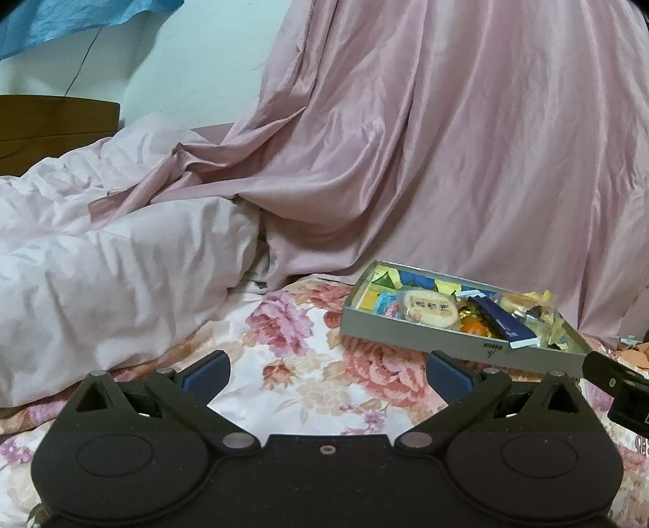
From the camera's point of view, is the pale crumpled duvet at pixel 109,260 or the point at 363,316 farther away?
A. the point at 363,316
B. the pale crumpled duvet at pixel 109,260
A
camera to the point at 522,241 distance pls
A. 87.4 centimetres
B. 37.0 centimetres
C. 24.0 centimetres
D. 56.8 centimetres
D
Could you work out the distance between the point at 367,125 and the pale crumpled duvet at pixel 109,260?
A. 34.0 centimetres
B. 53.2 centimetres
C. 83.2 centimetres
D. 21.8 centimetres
B
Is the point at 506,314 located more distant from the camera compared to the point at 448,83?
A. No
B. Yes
A
